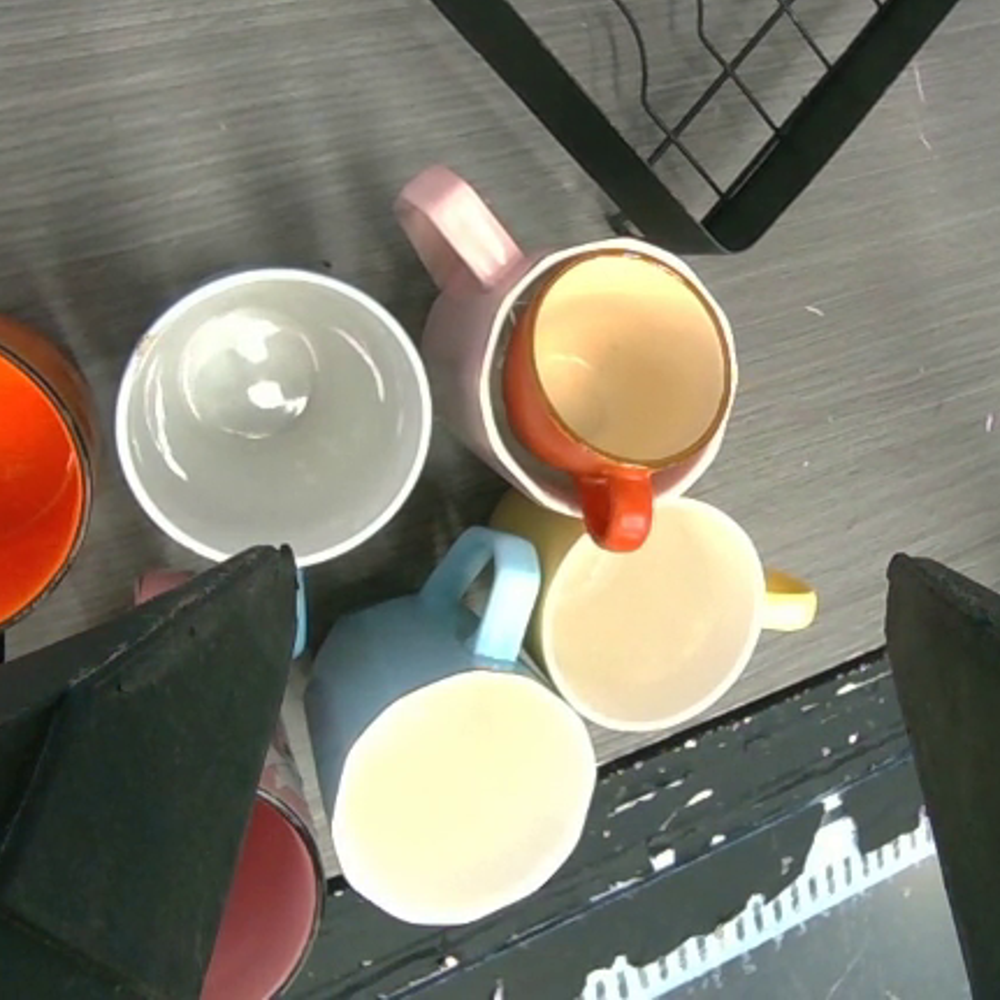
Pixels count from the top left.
Q1. If the yellow mug at (650, 618) were nudged slightly to the right from the camera's view, would the yellow mug at (650, 618) and the pink mug at (486, 274) end up closer together or further apart?
A1. further apart

Q2. Suppose the pink mug at (486, 274) is rotated so it points at the yellow mug at (650, 618). Does it then point right or left in the camera's view?
A2. right

Q3. If y increases upward from the bottom of the image, is the y of the orange mug at (622, 344) minus the y of the light blue mug at (451, 745) negative or positive?
A3. positive

Q4. Which is nearer to bumping into the bottom border of the picture: the light blue mug at (451, 745) or the pink mug at (486, 274)?
A4. the light blue mug

